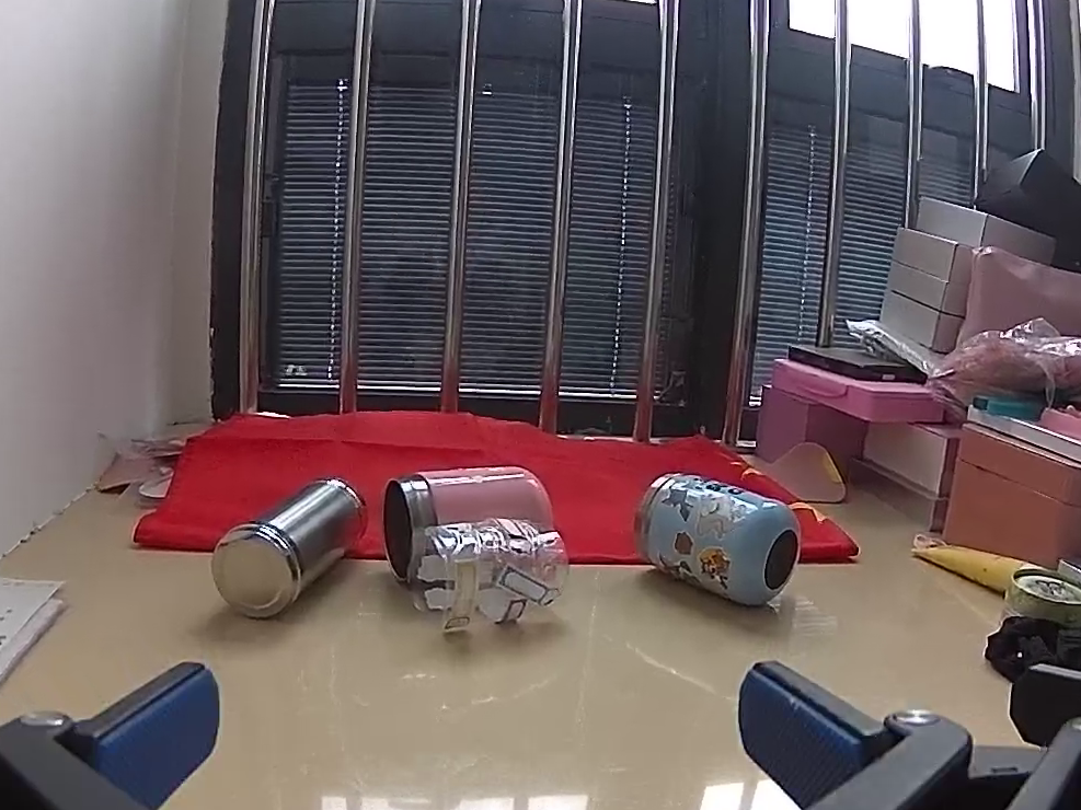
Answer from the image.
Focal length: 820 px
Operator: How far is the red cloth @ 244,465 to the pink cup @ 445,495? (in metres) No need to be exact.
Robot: 0.28 metres
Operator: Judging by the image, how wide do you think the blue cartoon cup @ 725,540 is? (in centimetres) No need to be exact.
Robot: 8 centimetres
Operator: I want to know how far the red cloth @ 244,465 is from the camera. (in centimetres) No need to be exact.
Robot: 78 centimetres
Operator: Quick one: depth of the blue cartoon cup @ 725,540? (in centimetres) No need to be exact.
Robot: 57 centimetres
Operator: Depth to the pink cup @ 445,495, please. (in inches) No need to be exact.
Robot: 23 inches
